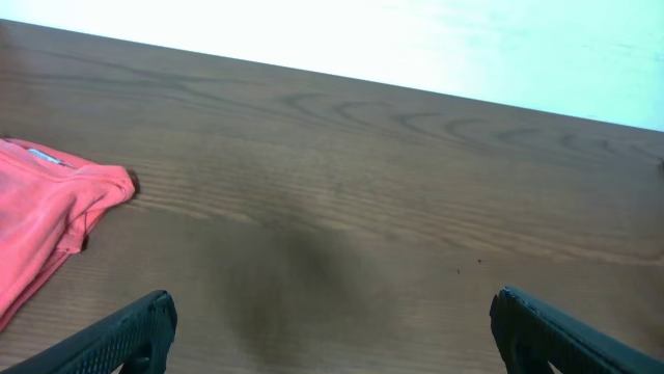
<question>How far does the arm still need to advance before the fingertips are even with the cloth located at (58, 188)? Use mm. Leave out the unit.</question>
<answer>251</answer>
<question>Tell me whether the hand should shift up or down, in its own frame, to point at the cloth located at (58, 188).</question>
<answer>down</answer>
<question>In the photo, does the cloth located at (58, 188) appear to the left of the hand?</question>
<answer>Yes.</answer>
